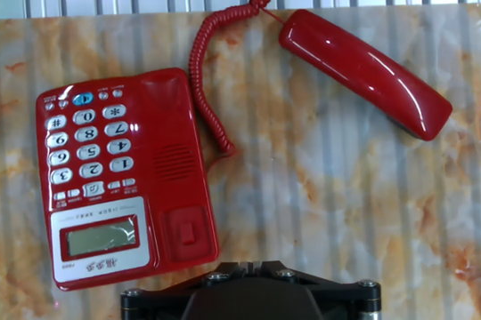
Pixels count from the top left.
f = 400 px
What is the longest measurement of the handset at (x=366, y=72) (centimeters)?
about 19.3 centimeters
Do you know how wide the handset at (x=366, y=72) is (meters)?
about 0.046 meters
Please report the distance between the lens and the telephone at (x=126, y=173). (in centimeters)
about 40.2 centimeters
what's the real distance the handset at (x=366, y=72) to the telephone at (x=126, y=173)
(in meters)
about 0.260 meters
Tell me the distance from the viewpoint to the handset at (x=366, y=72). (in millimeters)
about 402 millimeters
